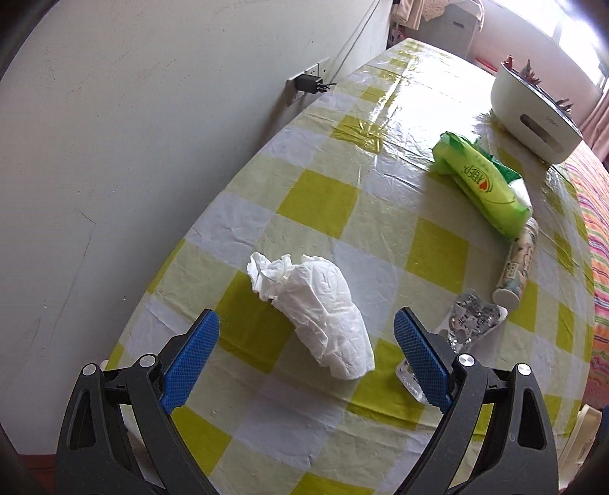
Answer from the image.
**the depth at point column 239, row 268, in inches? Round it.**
7 in

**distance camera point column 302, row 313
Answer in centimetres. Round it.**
13 cm

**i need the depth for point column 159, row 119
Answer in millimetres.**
276 mm

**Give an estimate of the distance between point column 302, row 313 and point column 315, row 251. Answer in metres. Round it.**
0.06 m

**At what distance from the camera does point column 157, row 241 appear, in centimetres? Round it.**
40 cm

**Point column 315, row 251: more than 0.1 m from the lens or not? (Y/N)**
Y

